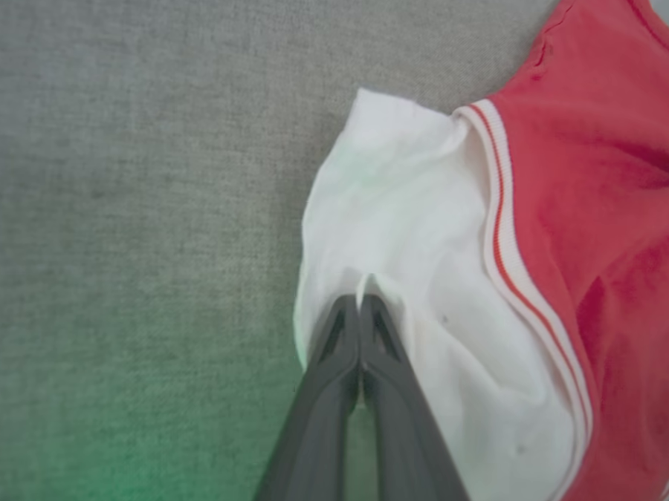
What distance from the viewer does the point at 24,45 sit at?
0.344 feet

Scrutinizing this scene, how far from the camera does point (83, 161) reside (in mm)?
100

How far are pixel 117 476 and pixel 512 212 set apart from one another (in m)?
0.14

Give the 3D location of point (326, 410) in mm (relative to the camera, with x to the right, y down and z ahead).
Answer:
(-1, 29, 65)

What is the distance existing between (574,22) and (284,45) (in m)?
0.18

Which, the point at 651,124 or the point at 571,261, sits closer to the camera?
the point at 571,261

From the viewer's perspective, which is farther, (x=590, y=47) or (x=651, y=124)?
(x=590, y=47)

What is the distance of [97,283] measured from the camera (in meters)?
0.09

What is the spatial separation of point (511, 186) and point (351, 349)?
9.7 cm

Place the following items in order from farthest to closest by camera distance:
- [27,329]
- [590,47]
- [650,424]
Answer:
1. [590,47]
2. [650,424]
3. [27,329]

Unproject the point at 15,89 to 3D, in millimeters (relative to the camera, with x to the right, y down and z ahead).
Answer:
(-83, -42, 100)

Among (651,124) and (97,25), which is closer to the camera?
(97,25)

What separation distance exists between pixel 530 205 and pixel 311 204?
3.57 inches

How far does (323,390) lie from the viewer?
69 mm

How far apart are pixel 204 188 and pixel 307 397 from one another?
2.65 inches

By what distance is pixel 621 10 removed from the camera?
219 millimetres

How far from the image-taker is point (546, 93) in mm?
164

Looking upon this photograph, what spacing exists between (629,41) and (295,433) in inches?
10.96

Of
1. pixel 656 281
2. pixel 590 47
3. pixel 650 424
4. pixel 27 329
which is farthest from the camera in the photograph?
pixel 590 47

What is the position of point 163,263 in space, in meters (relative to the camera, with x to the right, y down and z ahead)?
(-0.044, 0.003, 0.098)

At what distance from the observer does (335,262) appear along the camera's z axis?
108 millimetres

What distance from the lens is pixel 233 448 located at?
0.298 feet

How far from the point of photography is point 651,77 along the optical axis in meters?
0.20
